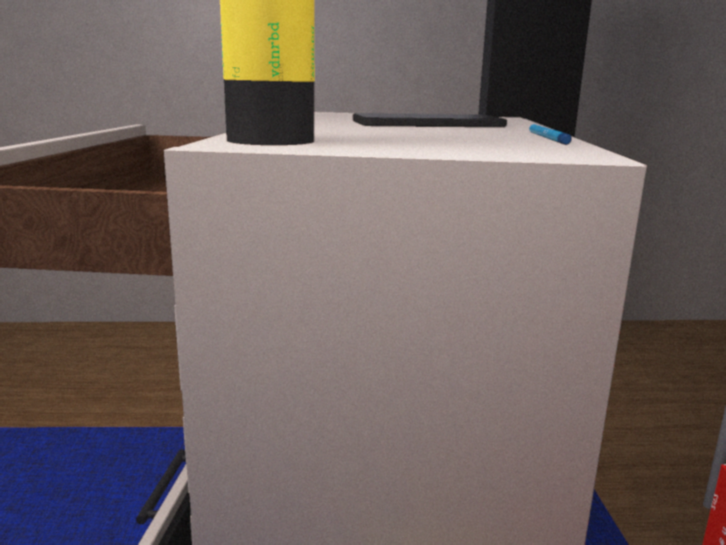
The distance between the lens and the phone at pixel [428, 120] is 0.570 m.
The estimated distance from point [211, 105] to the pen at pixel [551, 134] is 2.383 m.
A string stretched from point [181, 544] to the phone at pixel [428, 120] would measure 0.479 m.
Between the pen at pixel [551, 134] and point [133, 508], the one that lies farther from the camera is point [133, 508].
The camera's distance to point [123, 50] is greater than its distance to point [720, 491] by 2.195 m.
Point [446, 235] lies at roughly 0.357 m from the camera.
